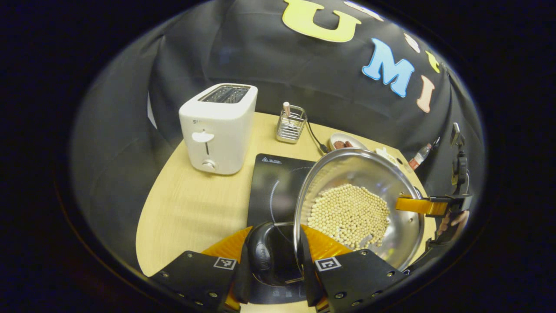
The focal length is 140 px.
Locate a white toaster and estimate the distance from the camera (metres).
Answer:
[217,128], 0.204 metres

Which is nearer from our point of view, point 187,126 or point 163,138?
point 187,126

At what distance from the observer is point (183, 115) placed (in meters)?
0.18

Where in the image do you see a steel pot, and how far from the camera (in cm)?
(391, 174), 21.7 cm

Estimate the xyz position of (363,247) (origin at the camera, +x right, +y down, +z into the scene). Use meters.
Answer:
(0.141, 0.164, 0.148)

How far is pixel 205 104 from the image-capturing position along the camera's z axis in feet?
0.62

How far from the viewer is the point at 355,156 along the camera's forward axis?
220 mm

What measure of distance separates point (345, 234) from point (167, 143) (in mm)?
822

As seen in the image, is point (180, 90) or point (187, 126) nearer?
point (187, 126)

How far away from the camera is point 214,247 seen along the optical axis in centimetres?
8.3

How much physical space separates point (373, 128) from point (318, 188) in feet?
2.25

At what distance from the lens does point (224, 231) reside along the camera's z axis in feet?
0.65

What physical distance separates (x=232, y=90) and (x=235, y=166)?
0.675 ft

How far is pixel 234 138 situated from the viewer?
0.759 ft

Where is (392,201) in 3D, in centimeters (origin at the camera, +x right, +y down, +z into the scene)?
(24.9, 10.4, 20.9)

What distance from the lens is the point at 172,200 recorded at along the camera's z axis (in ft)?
0.67

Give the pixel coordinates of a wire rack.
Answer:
(290, 126)

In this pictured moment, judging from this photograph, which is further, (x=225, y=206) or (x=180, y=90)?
(x=180, y=90)

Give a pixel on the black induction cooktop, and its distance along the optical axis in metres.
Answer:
(271, 191), 0.234 metres

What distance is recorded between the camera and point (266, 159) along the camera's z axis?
11.38 inches

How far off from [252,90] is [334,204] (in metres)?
0.32
